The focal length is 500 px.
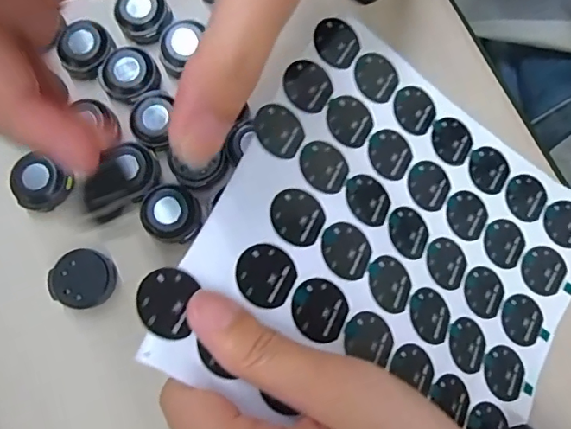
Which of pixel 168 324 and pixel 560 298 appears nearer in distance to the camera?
pixel 168 324

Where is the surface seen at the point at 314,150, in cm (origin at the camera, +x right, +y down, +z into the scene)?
(1.2, -2.8, 21.7)

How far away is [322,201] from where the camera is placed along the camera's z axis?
210 mm

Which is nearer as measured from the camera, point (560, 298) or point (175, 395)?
point (175, 395)

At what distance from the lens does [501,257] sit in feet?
0.805

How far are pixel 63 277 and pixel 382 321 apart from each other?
0.160 metres

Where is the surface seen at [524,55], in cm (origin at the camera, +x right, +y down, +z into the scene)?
(16.6, -11.0, 34.2)

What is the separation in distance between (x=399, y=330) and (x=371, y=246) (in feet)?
0.121

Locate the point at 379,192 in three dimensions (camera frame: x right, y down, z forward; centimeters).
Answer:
(4.3, -1.0, 22.6)

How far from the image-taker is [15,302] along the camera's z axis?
10.72 inches

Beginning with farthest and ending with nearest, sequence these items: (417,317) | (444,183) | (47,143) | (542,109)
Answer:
(542,109) → (444,183) → (417,317) → (47,143)

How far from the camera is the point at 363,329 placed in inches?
7.81

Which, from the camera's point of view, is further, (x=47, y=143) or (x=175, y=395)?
(x=175, y=395)

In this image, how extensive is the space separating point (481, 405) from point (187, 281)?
5.69 inches

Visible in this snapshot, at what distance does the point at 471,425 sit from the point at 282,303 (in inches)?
4.15

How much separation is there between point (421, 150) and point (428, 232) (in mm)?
40

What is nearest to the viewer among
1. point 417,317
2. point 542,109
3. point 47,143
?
point 47,143

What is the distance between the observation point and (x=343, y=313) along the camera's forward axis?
0.196 metres

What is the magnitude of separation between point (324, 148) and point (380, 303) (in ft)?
0.234

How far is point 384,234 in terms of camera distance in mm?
219

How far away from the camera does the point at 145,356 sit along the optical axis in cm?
15.9

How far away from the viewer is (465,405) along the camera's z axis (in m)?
0.216

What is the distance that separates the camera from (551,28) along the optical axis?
324mm
